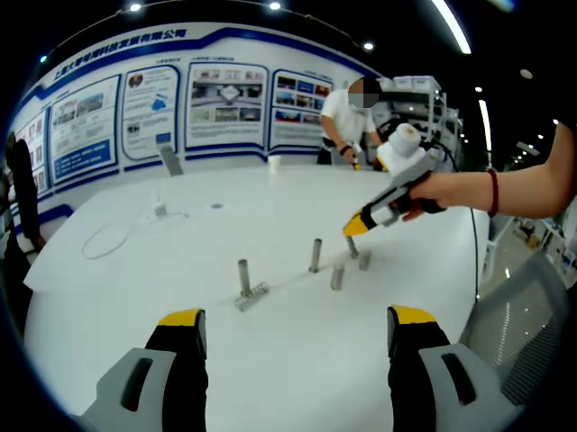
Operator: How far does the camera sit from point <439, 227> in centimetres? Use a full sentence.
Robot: In this image, the depth of point <439, 227> is roughly 49.4 centimeters.
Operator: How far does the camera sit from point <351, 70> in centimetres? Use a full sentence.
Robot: In this image, the depth of point <351, 70> is roughly 232.2 centimeters.
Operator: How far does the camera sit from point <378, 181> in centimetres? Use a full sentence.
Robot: In this image, the depth of point <378, 181> is roughly 103.6 centimeters.
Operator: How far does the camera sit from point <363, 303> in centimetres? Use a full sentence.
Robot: In this image, the depth of point <363, 303> is roughly 23.7 centimeters.
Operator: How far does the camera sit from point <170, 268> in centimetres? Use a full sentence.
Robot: In this image, the depth of point <170, 268> is roughly 27.0 centimeters.
